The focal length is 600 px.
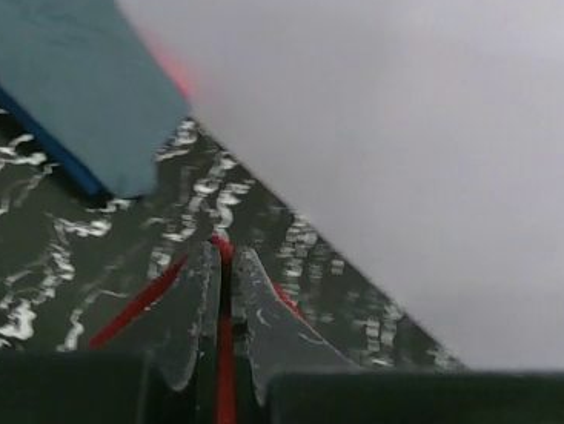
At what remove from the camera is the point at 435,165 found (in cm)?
82.0

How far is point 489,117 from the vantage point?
750mm

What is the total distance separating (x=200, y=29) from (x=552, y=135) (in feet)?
1.51

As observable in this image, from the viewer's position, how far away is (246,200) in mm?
880

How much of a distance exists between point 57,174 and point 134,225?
0.358 ft

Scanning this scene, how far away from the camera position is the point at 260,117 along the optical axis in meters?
0.84

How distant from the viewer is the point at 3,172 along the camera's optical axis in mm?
627

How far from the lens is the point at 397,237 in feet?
3.06

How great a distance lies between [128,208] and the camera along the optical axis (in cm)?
72.5

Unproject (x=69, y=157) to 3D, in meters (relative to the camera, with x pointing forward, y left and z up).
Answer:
(0.667, 0.243, 0.062)

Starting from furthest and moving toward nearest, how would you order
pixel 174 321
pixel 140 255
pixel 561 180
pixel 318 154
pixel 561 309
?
pixel 561 309
pixel 318 154
pixel 561 180
pixel 140 255
pixel 174 321

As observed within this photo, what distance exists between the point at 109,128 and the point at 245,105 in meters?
0.21

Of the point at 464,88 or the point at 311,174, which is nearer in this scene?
the point at 464,88

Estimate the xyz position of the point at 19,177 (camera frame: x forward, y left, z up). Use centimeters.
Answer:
(63.8, 28.9, 3.8)

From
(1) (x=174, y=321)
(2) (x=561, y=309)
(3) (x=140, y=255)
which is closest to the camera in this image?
(1) (x=174, y=321)

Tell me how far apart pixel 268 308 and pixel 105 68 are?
685mm

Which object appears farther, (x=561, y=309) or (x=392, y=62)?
(x=561, y=309)

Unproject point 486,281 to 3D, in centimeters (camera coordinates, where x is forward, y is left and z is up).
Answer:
(94.2, -31.0, -10.6)

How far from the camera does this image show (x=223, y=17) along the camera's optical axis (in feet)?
2.47

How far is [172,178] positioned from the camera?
79.7cm

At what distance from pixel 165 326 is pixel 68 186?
0.63 m

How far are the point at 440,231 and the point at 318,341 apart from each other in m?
0.84

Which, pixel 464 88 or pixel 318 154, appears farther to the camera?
pixel 318 154
